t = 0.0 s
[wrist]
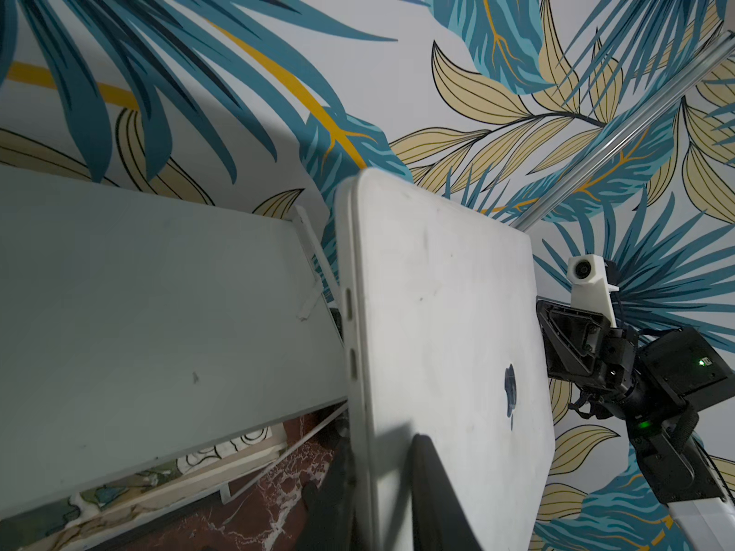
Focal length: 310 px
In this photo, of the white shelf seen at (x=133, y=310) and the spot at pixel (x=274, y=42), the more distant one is the spot at pixel (x=274, y=42).
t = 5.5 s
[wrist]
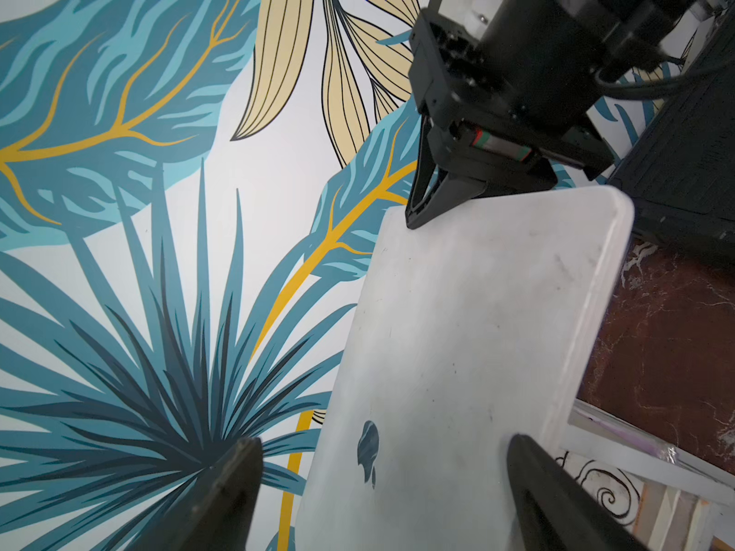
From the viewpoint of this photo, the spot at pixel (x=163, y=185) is 34.8 cm away.
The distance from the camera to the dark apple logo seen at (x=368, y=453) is 19.0 cm.
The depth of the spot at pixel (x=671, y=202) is 36.3 cm.
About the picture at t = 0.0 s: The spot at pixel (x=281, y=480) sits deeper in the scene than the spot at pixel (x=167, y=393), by 33.6 cm.
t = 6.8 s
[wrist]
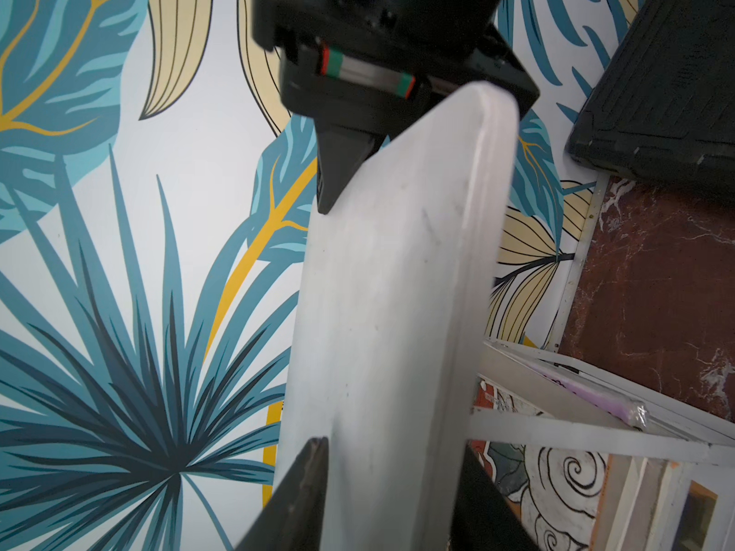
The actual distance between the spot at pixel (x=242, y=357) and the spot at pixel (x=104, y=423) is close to 14.5 cm.
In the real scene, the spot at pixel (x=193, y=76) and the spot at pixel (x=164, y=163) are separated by 8.9 cm, point to point.
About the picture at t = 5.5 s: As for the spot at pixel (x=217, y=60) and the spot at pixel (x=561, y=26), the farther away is the spot at pixel (x=217, y=60).
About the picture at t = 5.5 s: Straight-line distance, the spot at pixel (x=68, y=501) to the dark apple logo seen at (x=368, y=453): 37.2 cm.
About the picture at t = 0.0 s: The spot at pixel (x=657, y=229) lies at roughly 63.2 cm from the camera.
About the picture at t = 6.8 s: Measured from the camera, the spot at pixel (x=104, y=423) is 34.0 cm away.
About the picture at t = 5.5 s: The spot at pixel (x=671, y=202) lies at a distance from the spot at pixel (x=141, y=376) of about 65.3 cm.
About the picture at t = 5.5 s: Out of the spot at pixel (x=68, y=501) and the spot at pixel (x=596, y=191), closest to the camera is the spot at pixel (x=596, y=191).
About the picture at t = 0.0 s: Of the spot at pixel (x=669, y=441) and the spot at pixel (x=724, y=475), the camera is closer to the spot at pixel (x=669, y=441).
